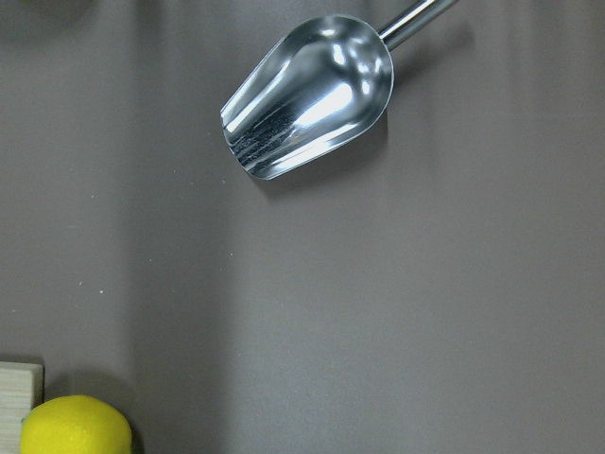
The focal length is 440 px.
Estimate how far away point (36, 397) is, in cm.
37.1
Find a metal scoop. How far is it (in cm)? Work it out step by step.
Position in the image: (312, 95)
Edges: (294, 28), (380, 115)
Size in pixels = sqrt((380 - 294)**2 + (115 - 28)**2) = 122 px
Physical size ~ 9.4 cm
Depth = focal length * physical size / size in pixels = 440 * 9.4 / 122 = 33.9 cm
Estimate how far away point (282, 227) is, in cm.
37.6
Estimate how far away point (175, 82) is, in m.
0.378
